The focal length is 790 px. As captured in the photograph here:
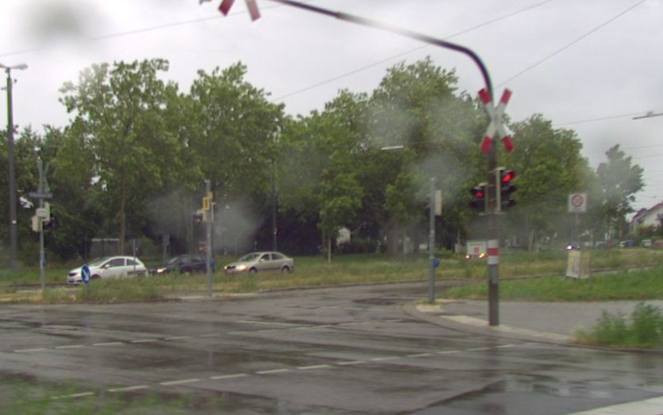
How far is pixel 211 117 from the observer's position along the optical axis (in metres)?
53.7

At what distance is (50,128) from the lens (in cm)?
5804

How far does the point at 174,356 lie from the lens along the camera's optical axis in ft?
37.1

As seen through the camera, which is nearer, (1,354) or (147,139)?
(1,354)

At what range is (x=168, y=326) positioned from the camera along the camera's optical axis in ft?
50.5

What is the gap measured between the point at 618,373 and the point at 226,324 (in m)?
7.05

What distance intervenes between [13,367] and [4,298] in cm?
1625

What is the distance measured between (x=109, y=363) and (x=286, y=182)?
2073 inches

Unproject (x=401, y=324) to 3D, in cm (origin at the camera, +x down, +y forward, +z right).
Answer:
(229, 1634, 138)

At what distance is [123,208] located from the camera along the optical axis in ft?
190

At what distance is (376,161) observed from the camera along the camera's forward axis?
224 feet

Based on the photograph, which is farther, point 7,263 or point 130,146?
point 7,263

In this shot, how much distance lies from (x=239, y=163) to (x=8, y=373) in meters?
42.7

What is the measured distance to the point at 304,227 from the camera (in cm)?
7391

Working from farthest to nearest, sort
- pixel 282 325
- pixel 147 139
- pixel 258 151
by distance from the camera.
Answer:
1. pixel 258 151
2. pixel 147 139
3. pixel 282 325

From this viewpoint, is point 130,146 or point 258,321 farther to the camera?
point 130,146

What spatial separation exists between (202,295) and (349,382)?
56.1ft

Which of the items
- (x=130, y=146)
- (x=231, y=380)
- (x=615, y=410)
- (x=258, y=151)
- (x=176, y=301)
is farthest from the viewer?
(x=258, y=151)

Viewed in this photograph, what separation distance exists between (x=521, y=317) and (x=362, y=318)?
333cm

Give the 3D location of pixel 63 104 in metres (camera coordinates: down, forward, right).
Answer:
(-6.00, 45.49, -15.82)

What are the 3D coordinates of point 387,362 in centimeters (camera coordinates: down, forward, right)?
(208, 1106, 74)

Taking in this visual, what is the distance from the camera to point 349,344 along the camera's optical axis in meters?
12.9

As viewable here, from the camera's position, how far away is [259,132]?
5413 centimetres
